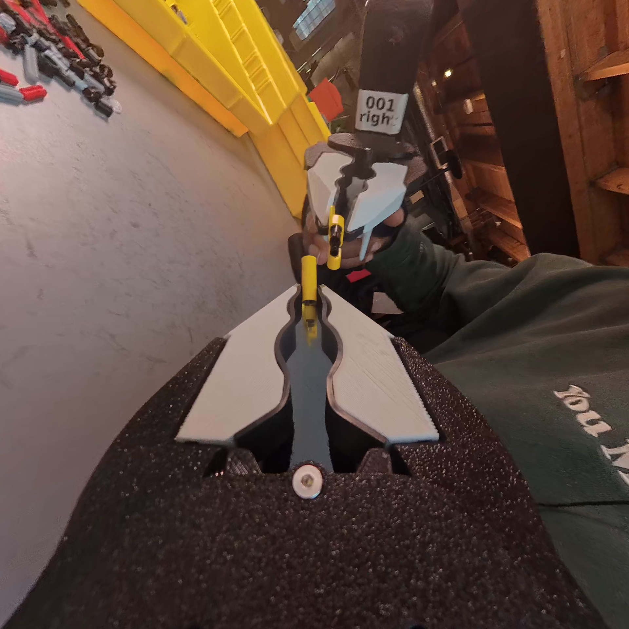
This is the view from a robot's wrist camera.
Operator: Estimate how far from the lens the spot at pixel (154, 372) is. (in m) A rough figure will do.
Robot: 0.13 metres.
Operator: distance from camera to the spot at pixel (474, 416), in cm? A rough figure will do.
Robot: I'd estimate 7 centimetres.
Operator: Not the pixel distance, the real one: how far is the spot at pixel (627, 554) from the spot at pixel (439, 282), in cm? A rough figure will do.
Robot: Straight line: 30 centimetres.
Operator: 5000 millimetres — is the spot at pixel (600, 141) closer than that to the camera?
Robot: Yes
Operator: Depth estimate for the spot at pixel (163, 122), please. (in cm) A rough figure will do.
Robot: Roughly 24 centimetres.
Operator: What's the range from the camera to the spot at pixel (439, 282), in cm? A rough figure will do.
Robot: Maybe 38 centimetres.
